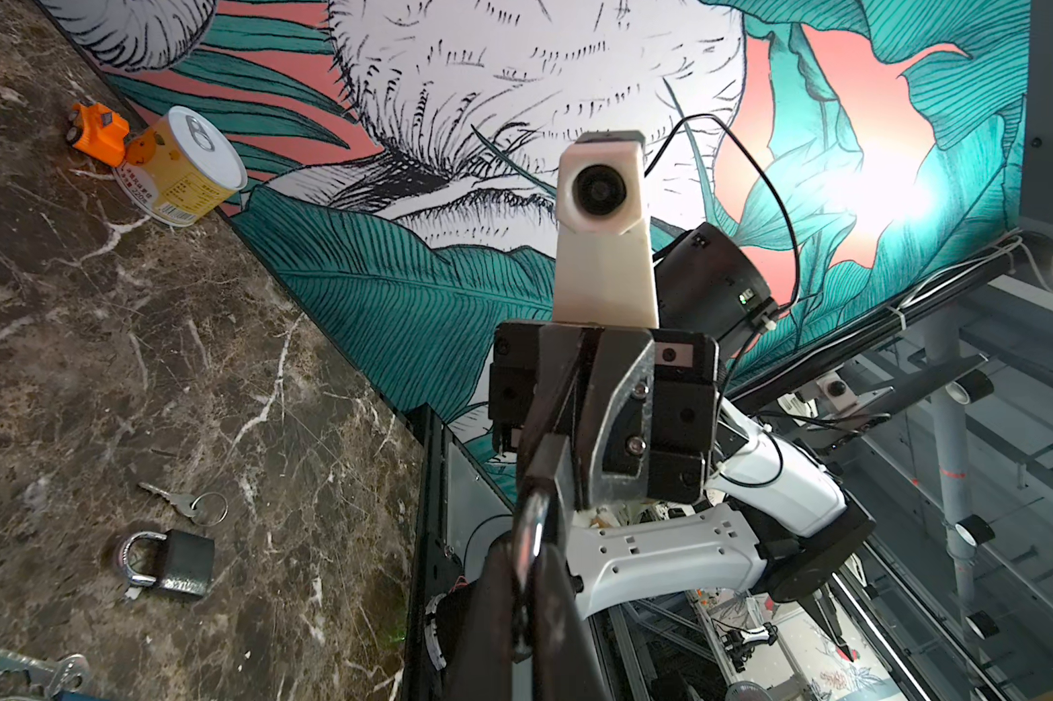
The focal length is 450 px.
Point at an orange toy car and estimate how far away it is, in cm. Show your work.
Position in the image: (97, 132)
Edges: (87, 155), (109, 109)
Size in pixels = sqrt((109 - 87)**2 + (155 - 109)**2) = 51 px
True size ~ 3.8 cm
Depth = focal length * true size / size in pixels = 450 * 3.8 / 51 = 33.5 cm
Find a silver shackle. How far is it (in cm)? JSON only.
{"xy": [533, 528], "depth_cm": 9.1}
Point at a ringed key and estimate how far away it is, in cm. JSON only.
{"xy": [188, 503], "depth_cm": 29.2}
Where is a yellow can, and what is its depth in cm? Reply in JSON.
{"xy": [185, 167], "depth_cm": 37.0}
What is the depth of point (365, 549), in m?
0.420
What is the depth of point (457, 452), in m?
0.709
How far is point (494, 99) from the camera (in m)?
0.536
